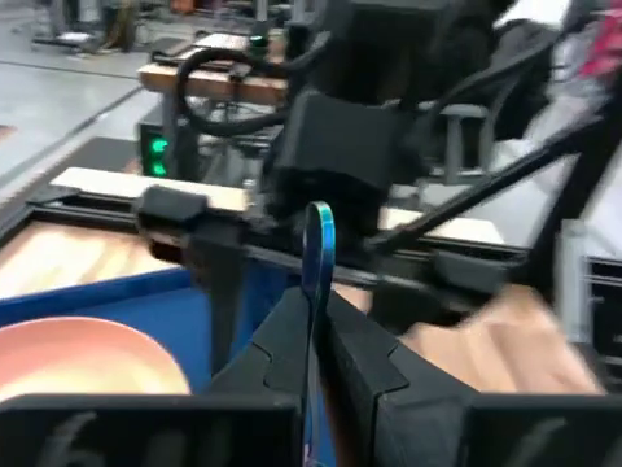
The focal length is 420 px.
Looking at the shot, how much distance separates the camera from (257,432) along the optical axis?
3.5cm

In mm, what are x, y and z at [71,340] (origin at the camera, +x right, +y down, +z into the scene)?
(-230, 103, 383)

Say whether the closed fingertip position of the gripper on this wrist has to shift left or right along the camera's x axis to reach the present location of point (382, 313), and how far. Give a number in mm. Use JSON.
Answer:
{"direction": "right", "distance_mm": 33}

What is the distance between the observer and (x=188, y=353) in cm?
42.4

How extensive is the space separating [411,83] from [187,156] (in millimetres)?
1710

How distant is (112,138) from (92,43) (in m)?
2.614

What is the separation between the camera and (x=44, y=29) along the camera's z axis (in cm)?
483.3

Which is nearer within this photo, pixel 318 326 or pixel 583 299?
pixel 318 326

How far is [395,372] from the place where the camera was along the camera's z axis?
6.5 centimetres

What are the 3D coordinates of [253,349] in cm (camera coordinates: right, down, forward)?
(-1.0, 2.0, 7.0)

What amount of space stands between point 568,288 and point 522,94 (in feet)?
5.310

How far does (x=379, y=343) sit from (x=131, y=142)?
10.607ft

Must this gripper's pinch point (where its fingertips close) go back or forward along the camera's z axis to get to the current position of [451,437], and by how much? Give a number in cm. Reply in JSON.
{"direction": "back", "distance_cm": 6.8}

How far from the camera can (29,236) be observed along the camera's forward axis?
1.789 feet

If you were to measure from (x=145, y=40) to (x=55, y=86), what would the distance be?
1.483m

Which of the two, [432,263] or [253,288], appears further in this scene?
[253,288]

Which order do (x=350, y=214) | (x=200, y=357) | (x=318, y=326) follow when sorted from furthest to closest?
1. (x=200, y=357)
2. (x=350, y=214)
3. (x=318, y=326)

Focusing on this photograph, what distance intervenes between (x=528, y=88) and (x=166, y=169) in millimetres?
1594

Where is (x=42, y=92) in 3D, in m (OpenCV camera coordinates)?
(-2.406, -1.260, 3.547)

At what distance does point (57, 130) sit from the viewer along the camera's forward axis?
294.0 cm

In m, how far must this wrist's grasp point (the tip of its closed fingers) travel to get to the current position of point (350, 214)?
0.102

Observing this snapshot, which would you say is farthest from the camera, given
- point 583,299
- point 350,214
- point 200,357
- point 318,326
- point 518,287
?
point 518,287

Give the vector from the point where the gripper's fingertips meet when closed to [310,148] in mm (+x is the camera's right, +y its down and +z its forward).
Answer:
(-2, -55, 66)

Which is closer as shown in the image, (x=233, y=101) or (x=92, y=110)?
(x=233, y=101)

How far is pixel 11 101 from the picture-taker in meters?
3.270

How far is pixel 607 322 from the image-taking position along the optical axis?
63.8 cm

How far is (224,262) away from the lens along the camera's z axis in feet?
0.644
